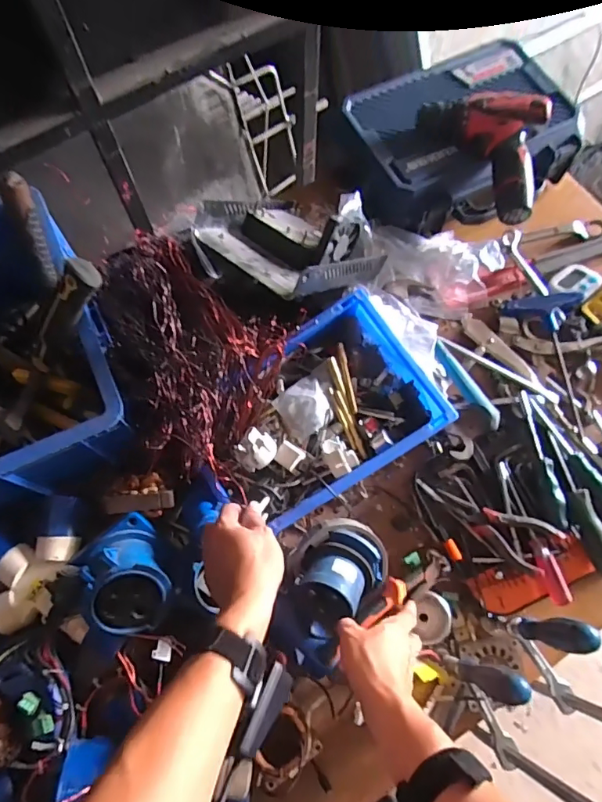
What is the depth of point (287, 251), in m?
0.634
